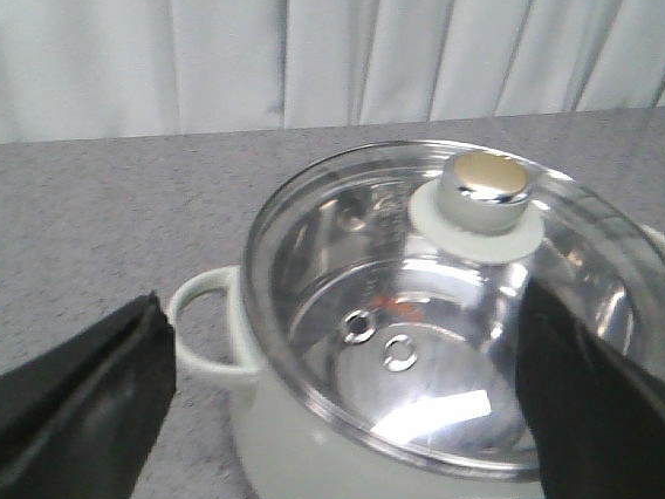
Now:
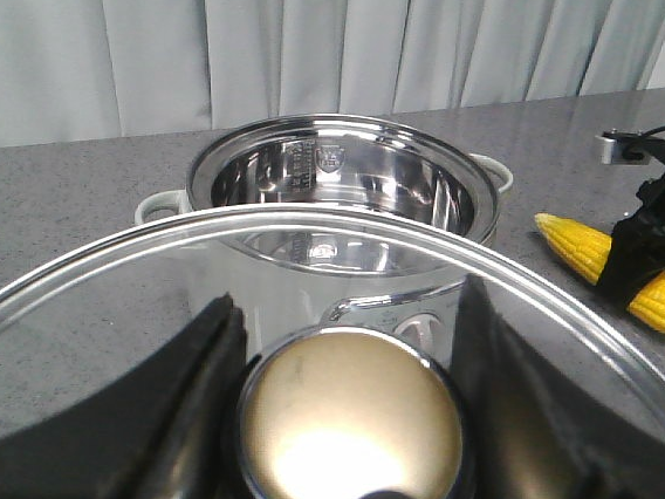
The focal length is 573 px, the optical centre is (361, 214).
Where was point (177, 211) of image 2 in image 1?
[225, 295]
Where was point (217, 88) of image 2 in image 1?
[291, 83]
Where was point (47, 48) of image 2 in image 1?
[96, 31]
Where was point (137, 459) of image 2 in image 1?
on the gripper
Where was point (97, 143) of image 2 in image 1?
[151, 142]
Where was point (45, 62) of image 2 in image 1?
[94, 47]
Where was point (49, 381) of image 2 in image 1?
hidden
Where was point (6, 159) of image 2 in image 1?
[48, 158]
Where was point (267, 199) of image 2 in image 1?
[344, 263]
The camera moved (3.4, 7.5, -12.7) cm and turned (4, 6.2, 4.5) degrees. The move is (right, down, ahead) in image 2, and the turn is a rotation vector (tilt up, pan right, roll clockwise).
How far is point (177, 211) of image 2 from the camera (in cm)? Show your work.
Same point in image 1: (225, 295)
Lens distortion: small
With the camera's turn undone = (225, 295) rotated by (-4, -6.2, -4.5) degrees = (164, 353)
Shift in y = 353 - 211 = 142 px
Pixels from centre = 353 - 214 = 139 px
Depth = (focal length * move down - pixels from centre * move ahead) / shift = (573 * 7.5 - 139 * (-12.7)) / 142 = (4297.5 - (-1765.3)) / 142 = 6062.8 / 142 = 42.7 cm
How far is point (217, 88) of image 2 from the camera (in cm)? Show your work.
Same point in image 1: (291, 83)
Lens distortion: small
With the camera's turn undone = (291, 83) rotated by (-4, -6.2, -4.5) degrees = (220, 131)
Shift in y = 131 - 88 = 43 px
Pixels from centre = 131 - 214 = -83 px
Depth = (focal length * move down - pixels from centre * move ahead) / shift = (573 * 7.5 - (-83) * (-12.7)) / 43 = (4297.5 - 1054.1) / 43 = 3243.4 / 43 = 75.4 cm
